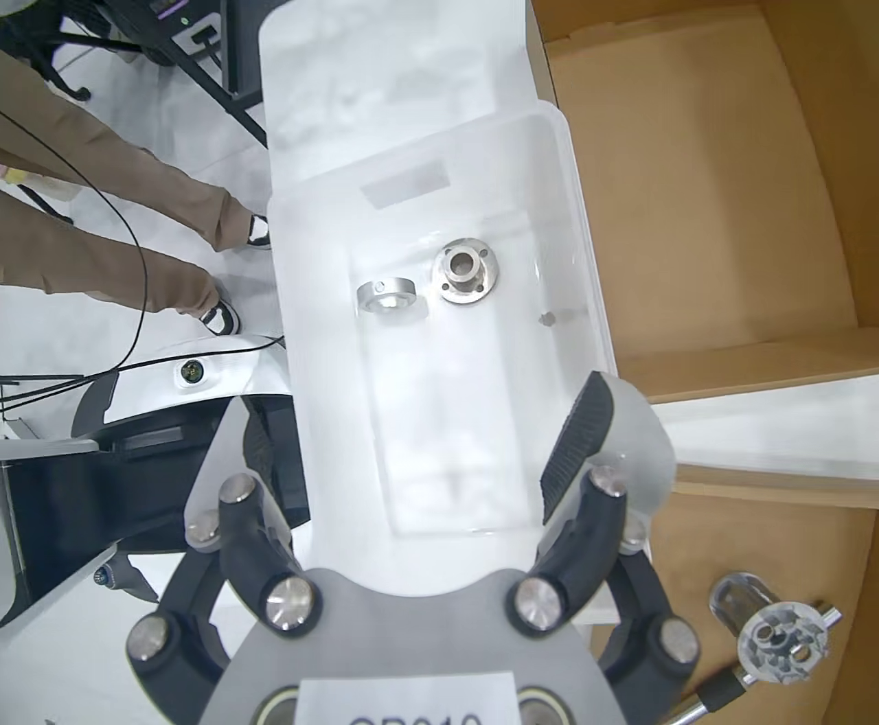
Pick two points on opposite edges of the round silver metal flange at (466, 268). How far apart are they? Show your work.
Actual size ≈ 5.9 cm
Endpoints: (445, 298), (485, 244)
Size in pixels = √((485 − 445)² + (298 − 244)²) = 67 px
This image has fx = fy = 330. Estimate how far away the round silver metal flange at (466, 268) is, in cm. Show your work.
Distance from the camera = focal length × actual size / size in pixels = 330 × 5.9 / 67 = 29.1 cm
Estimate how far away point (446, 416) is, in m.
0.294
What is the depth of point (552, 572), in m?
0.062
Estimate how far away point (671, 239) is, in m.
0.255
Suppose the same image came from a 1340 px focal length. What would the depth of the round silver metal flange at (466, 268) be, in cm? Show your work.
Distance from the camera = focal length × actual size / size in pixels = 1340 × 5.9 / 67 = 118.0 cm
